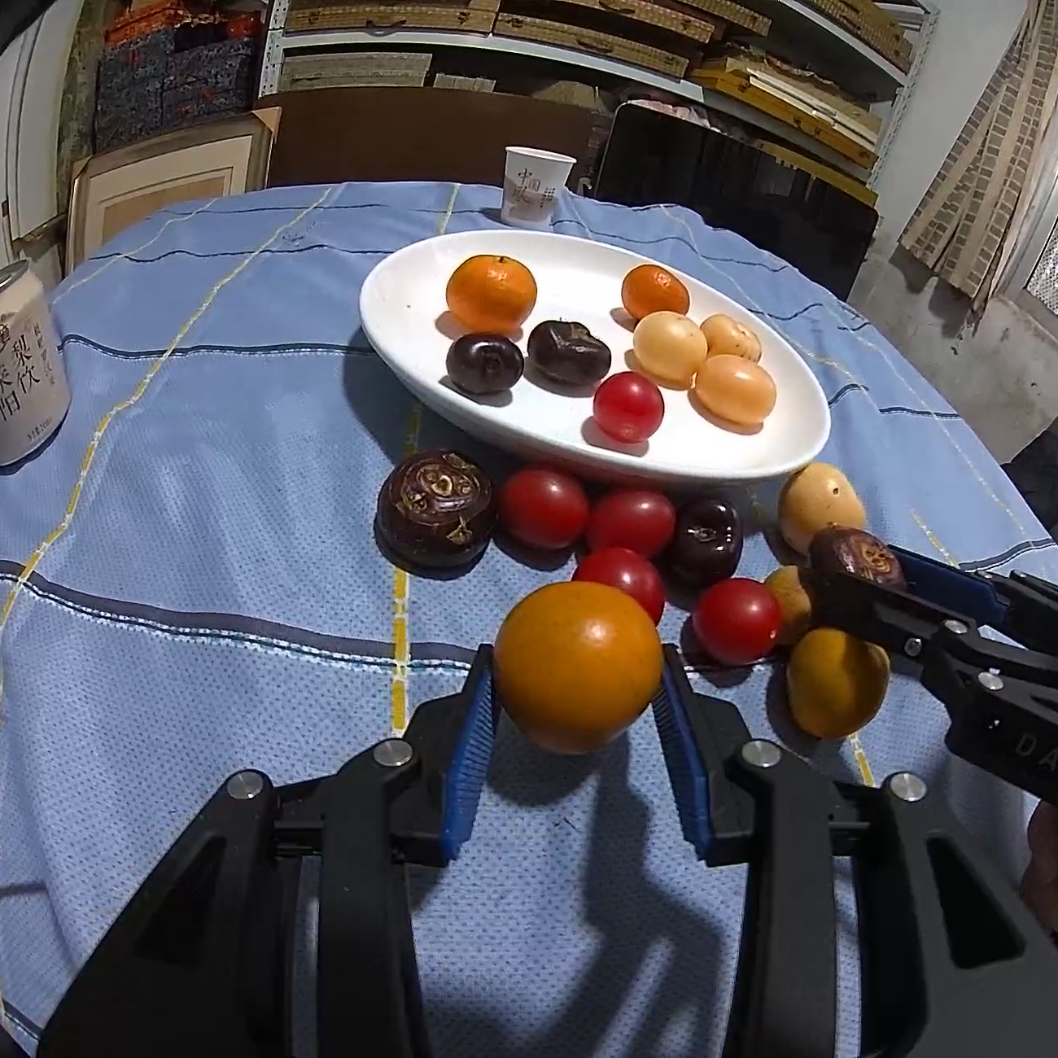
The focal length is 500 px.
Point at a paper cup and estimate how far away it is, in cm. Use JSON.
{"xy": [534, 174], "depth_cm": 39.5}
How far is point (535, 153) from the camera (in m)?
0.411
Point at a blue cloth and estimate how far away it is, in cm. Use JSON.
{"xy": [172, 601], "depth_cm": 12.3}
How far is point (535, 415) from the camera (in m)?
0.213
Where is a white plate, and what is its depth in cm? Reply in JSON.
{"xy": [579, 273], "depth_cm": 32.5}
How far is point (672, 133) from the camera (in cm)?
97.9
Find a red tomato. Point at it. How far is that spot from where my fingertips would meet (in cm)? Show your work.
Where the fingertips would meet: pixel (573, 667), depth ~ 13.1 cm
Red tomato: pixel (615, 567), depth ~ 14.7 cm
Ahead = object depth - fingertip depth = 14.7 - 13.1 = 1.6 cm
Right of the fingertips ~ 1.2 cm
Down from the fingertips ~ -2.6 cm
Distance = sqrt(ahead**2 + right**2 + down**2) = sqrt(1.6**2 + 1.2**2 + (-2.6)**2) = 3.3 cm
